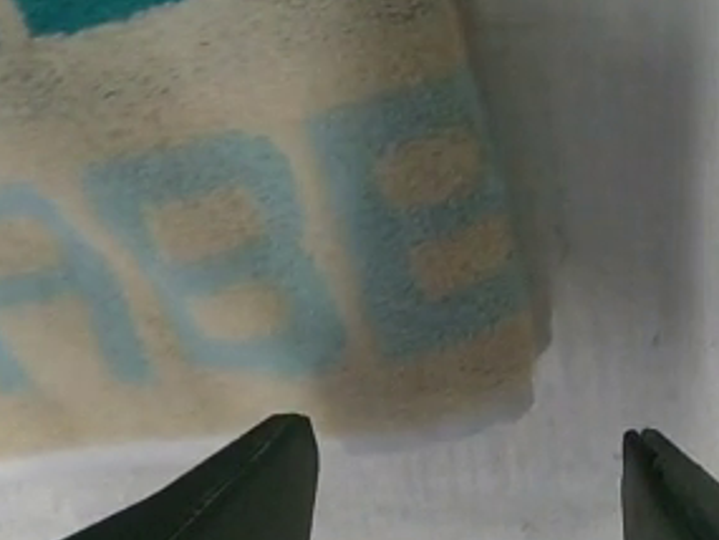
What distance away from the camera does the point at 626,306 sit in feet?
0.554

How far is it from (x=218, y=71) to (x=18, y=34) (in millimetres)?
32

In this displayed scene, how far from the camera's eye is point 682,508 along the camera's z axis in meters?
0.102

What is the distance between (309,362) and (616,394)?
2.20 inches

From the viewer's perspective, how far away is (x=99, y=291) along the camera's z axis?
7.21 inches

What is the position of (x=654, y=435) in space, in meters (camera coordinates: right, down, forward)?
(0.041, 0.023, 0.134)

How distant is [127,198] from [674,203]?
0.091 m

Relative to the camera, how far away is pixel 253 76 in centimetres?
15.6

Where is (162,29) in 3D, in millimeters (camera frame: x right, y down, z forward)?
(-29, -36, 157)

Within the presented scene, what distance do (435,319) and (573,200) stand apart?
31 mm

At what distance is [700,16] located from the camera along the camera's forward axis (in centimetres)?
14.8

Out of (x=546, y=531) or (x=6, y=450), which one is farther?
(x=6, y=450)

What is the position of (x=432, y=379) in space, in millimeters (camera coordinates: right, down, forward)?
(13, 19, 173)

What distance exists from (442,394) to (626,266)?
39 millimetres

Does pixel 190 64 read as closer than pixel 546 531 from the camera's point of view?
Yes

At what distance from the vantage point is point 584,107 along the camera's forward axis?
15.8 centimetres

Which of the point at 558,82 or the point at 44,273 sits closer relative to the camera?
the point at 558,82

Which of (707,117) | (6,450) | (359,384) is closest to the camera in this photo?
(707,117)

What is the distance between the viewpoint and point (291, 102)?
0.514 feet

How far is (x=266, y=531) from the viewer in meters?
0.126

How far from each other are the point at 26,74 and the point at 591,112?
9.0 cm

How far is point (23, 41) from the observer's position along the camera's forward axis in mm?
165

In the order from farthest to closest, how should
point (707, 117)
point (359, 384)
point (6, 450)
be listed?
1. point (6, 450)
2. point (359, 384)
3. point (707, 117)
